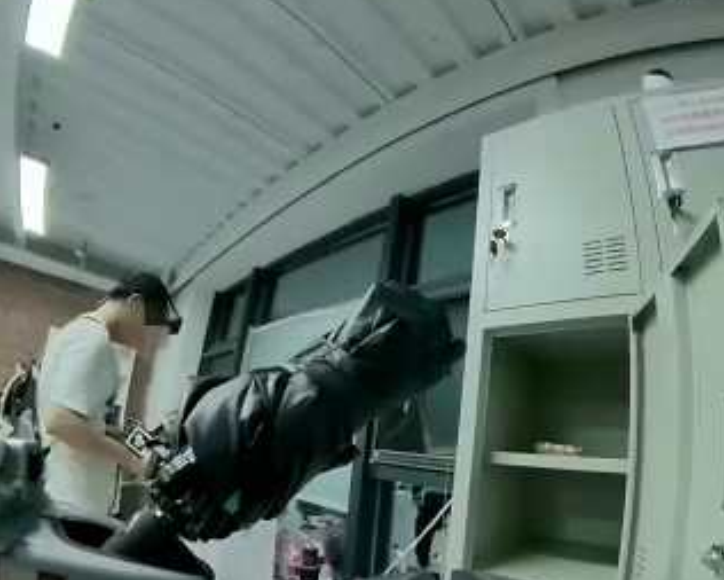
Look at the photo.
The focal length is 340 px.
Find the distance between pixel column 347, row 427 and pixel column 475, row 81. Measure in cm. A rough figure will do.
Approximately 177 cm

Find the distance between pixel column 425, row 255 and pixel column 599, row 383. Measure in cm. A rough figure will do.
Approximately 131 cm

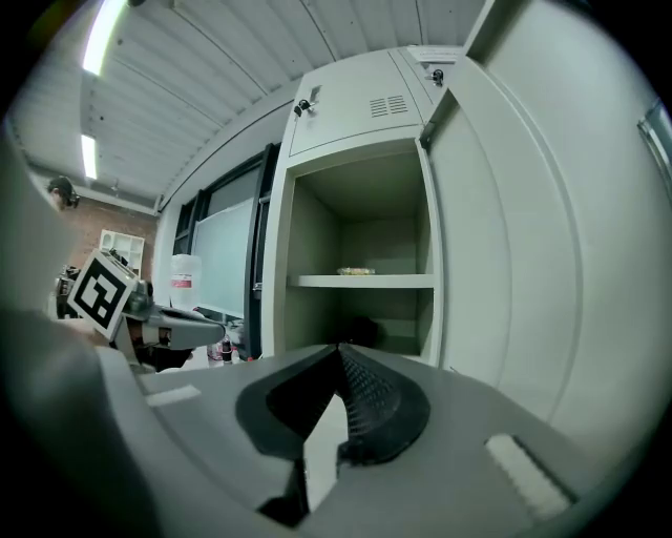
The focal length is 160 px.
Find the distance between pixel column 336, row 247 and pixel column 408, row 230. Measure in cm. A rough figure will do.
Approximately 27 cm

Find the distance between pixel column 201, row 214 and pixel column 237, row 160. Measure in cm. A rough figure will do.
Approximately 113 cm

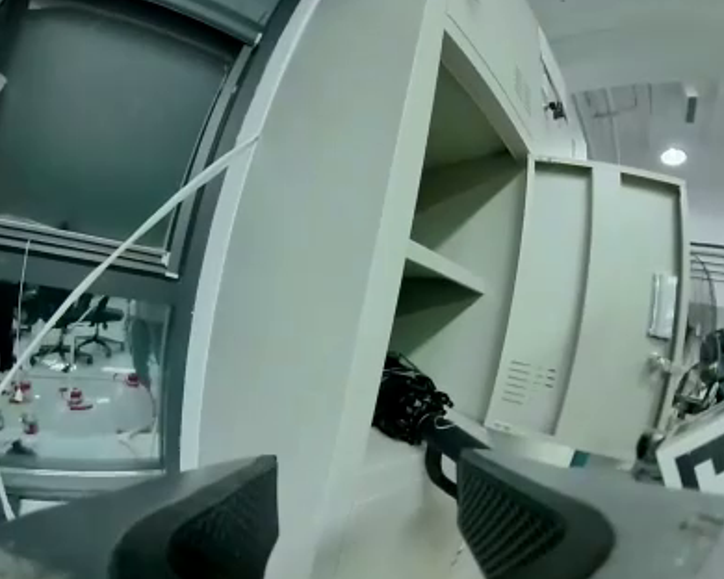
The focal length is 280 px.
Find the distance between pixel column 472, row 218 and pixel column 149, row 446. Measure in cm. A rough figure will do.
Approximately 130 cm

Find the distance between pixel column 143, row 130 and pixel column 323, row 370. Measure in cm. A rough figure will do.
Approximately 86 cm

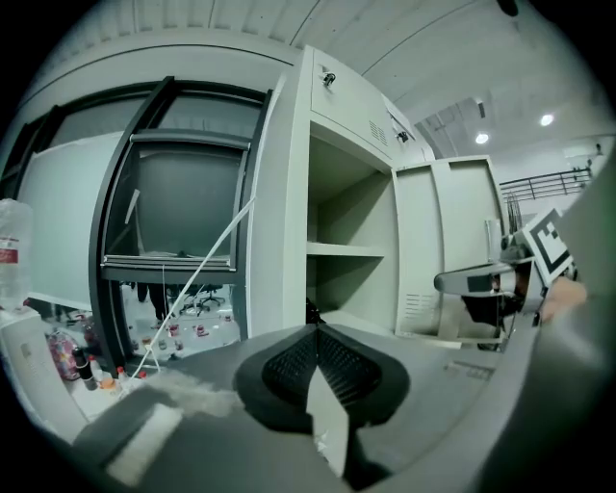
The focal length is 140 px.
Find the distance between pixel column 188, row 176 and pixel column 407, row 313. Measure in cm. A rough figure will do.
Approximately 118 cm

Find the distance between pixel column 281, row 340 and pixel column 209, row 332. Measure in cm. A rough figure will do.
Approximately 138 cm

